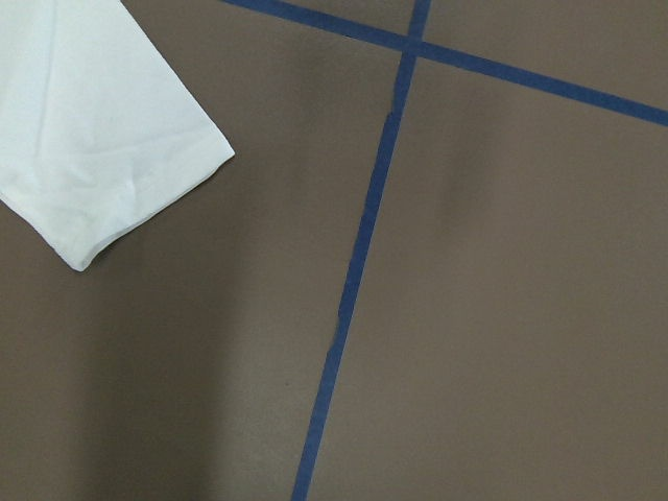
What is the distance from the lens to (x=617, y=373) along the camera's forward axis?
1.089 feet

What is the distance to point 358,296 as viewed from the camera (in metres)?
0.315

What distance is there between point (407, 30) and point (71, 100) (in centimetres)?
21.2

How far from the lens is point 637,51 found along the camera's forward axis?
1.045 feet

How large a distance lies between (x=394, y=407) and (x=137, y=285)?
18.4 cm

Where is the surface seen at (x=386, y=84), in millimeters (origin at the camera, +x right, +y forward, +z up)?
(33, 308, 105)

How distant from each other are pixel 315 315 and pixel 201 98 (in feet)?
0.507

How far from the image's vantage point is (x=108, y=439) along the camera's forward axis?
0.308 metres

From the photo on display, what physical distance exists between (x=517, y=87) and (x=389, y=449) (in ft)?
0.831

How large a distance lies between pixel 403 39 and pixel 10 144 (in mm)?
249

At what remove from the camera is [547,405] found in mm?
329

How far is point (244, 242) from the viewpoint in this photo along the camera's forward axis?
0.307 metres

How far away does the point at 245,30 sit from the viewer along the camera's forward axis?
300mm

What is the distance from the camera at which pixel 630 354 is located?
0.332 meters

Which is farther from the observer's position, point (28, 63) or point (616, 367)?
point (616, 367)

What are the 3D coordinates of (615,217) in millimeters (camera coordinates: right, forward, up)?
(189, 325, 21)

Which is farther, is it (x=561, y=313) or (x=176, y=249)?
(x=561, y=313)

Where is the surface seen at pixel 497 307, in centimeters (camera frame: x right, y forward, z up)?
(10.8, 32.2, -3.9)

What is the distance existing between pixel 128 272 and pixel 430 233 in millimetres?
194

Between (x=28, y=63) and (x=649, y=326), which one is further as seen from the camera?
(x=649, y=326)

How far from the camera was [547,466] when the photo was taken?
0.332 m
